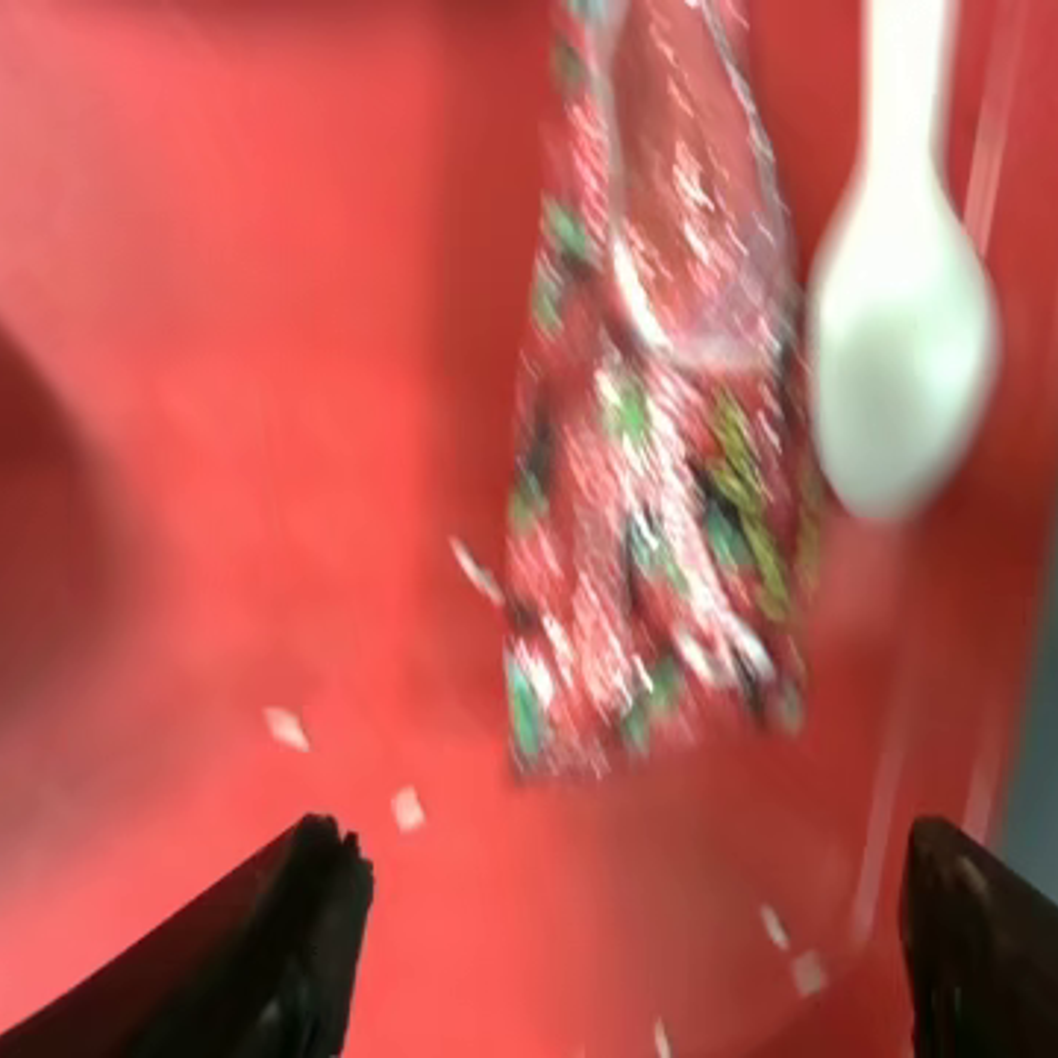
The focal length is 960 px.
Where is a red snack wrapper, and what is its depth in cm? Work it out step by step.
Location: (668, 483)
Edge pixels: (520, 378), (802, 398)
Apparent size = sqrt((802 - 520)^2 + (398 - 378)^2) = 283 px
Real size ≈ 4.5 cm
Distance from the camera = focal length * real size / apparent size = 960 * 4.5 / 283 = 15.3 cm
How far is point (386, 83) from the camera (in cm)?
13.2
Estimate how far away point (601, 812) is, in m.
0.165
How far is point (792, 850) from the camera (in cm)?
17.6
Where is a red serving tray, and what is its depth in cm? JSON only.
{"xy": [113, 236], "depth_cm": 12.8}
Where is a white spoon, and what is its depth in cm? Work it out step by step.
Location: (903, 321)
Edge pixels: (815, 260), (977, 260)
Apparent size = 977 - 815 = 162 px
Real size ≈ 2.7 cm
Distance from the camera = focal length * real size / apparent size = 960 * 2.7 / 162 = 16.0 cm
